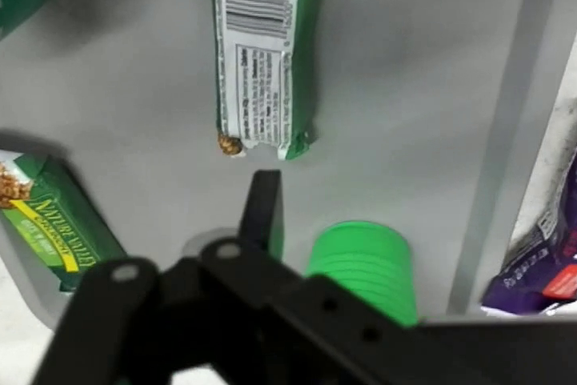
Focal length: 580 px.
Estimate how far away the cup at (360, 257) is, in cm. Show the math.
Physical size ≈ 5.9 cm
Edge pixels: (318, 236), (414, 285)
Apparent size = √((414 − 318)² + (285 − 236)²) = 108 px
Depth = focal length × physical size ÷ apparent size = 580 × 5.9 ÷ 108 = 31.7 cm
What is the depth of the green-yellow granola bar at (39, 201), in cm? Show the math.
Physical size ≈ 4.7 cm
Edge pixels: (8, 224), (75, 177)
Apparent size = √((75 − 8)² + (224 − 177)²) = 82 px
Depth = focal length × physical size ÷ apparent size = 580 × 4.7 ÷ 82 = 33.2 cm
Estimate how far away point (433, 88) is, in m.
0.267
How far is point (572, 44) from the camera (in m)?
0.228
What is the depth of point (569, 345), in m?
0.088
